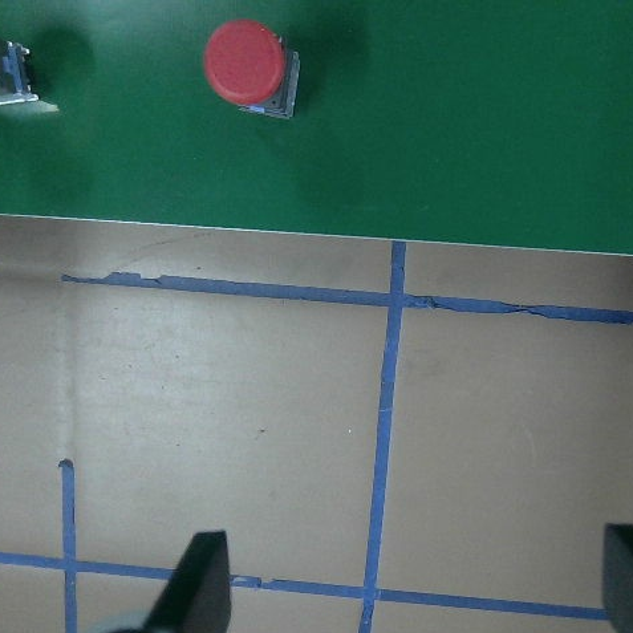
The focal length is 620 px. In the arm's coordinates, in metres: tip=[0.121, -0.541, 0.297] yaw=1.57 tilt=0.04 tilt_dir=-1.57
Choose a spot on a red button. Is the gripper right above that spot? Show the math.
Red button: pixel (244, 53)
Going straight down, the gripper lands at: (400, 351)
Gap right in the image ≈ -0.072 m
Gap up in the image ≈ 0.171 m
Image right, in the arm's axes = (cos(yaw), sin(yaw)) = (cos(1.57), sin(1.57)) = (0.001, 1.000)
Image up, in the arm's axes = (-sin(yaw), cos(yaw)) = (-1.000, 0.001)
Move = gap right × image right + gap up × image up = -0.072 × (0.001, 1.000) + 0.171 × (-1.000, 0.001) = (-0.171, -0.072) m
Goal = tip + move = (0.121, -0.541) + (-0.171, -0.072) = (-0.050, -0.613) m
Length of the move = √((-0.171)² + (-0.072)²) = 0.186 m
Lined up (within 0.02 m)? 0.186 ≥ 0.02, so no
